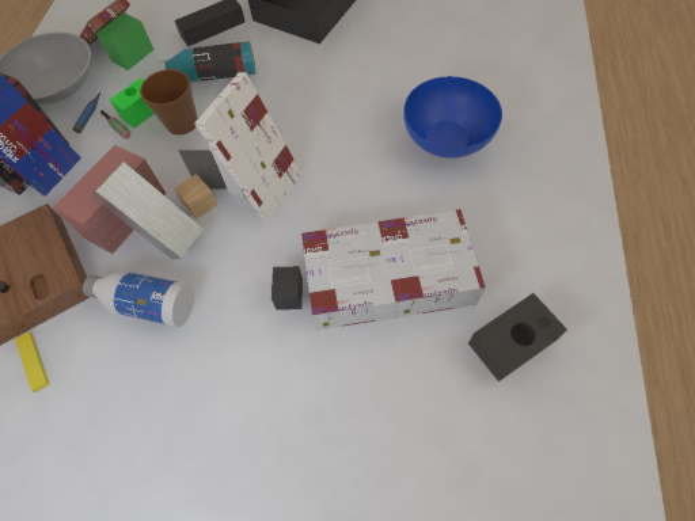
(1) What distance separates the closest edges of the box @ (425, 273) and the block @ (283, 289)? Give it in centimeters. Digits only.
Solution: 1
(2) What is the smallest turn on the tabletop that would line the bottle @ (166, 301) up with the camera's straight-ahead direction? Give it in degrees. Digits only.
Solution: 73
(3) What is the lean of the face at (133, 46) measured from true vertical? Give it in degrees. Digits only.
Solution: 0
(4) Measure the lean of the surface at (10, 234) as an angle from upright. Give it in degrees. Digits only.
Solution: 90
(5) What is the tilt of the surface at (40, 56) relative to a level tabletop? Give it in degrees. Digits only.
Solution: 45
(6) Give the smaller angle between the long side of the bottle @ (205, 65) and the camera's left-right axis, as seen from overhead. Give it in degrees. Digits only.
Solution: 8
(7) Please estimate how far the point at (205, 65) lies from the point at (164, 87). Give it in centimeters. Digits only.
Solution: 8
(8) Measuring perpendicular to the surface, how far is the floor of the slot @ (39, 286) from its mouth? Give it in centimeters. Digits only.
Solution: 1
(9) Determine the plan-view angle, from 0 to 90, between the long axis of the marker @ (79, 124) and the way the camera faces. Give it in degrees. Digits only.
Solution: 17
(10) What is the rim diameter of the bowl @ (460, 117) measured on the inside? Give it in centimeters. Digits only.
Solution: 15
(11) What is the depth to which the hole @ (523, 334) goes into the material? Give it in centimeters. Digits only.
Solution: 3
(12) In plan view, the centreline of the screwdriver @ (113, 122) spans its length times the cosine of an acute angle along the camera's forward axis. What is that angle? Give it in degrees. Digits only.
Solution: 42
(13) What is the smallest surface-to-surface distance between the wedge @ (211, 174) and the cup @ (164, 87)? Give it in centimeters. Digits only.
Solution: 8
